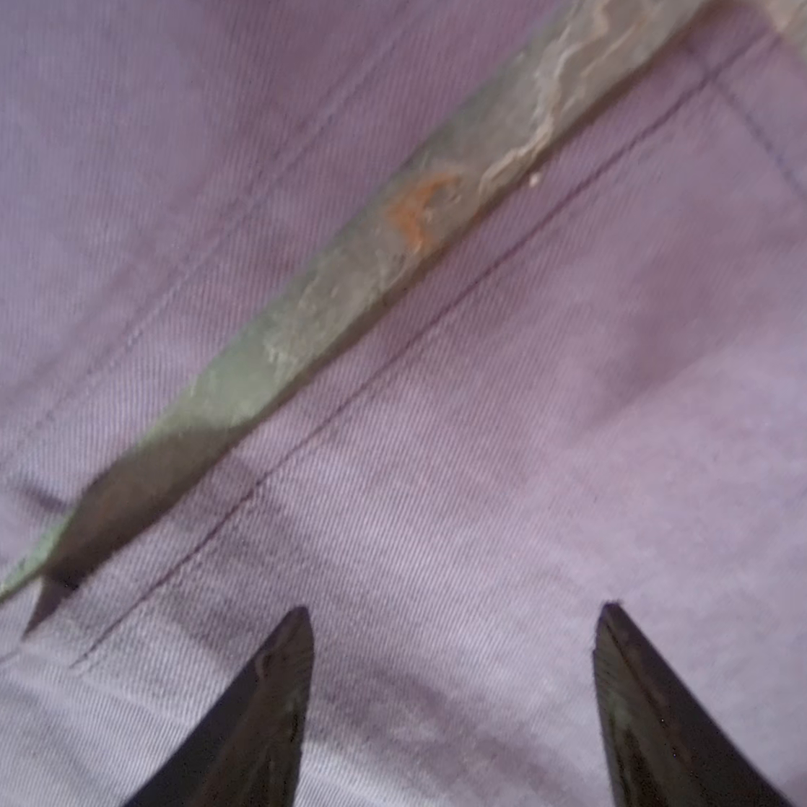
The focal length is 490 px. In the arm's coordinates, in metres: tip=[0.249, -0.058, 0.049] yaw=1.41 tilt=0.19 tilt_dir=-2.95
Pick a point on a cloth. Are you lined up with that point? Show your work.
Cloth: pixel (680, 405)
Spot straight below the gripper: (461, 516)
Gap right in the image ≈ 0.055 m
Gap up in the image ≈ 0.032 m
Image right, in the arm's axes = (cos(yaw), sin(yaw)) = (cos(1.41), sin(1.41)) = (0.160, 0.987)
Image up, in the arm's axes = (-sin(yaw), cos(yaw)) = (-0.987, 0.160)
Move = gap right × image right + gap up × image up = 0.055 × (0.160, 0.987) + 0.032 × (-0.987, 0.160) = (-0.023, 0.059) m
Target = tip + move = (0.249, -0.058) + (-0.023, 0.059) = (0.226, 0.001) m
Length of the move = √((-0.023)² + 0.059²) = 0.063 m
Lined up (within 0.02 m)? 0.063 ≥ 0.02, so no
